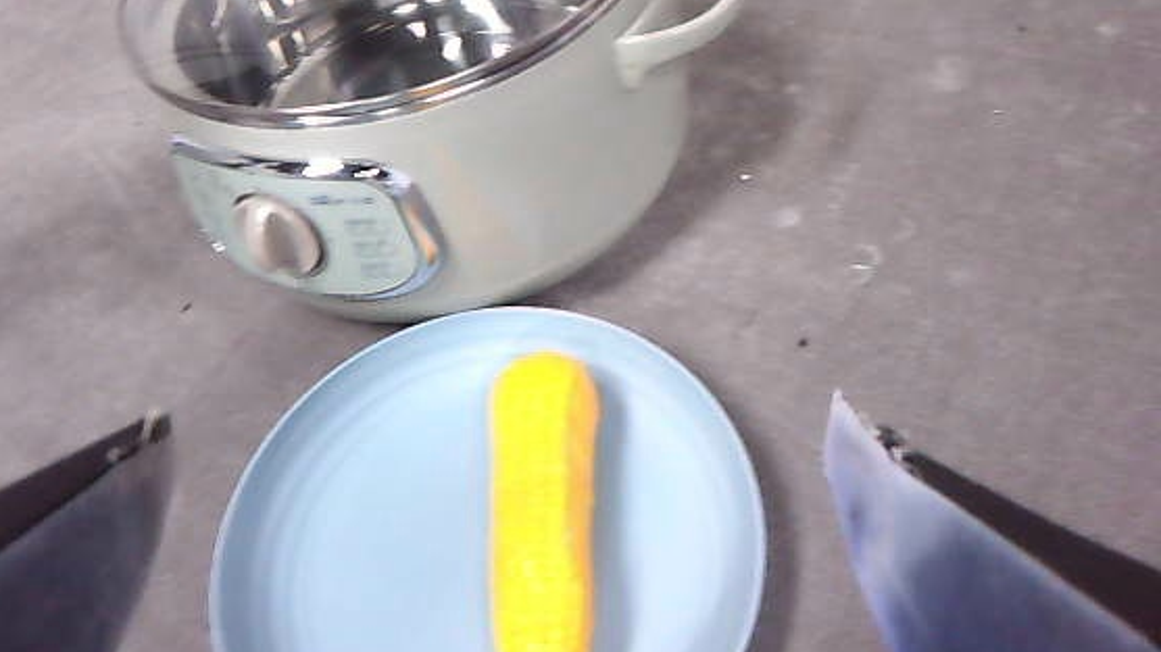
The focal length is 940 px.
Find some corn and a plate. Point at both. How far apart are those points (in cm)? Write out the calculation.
Corn: pixel (542, 400), depth ≈ 35.3 cm
Plate: pixel (353, 646), depth ≈ 33.6 cm
Difference in the image plane ≈ 10.9 cm
Depth difference = 35.3 - 33.6 = 1.7 cm
Straight-line distance = sqrt(difference in the image plane^2 + depth difference^2) = sqrt(10.9^2 + 1.7^2) = 11.0 cm
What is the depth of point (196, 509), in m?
0.394
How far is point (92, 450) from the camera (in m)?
0.112
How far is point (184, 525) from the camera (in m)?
0.389
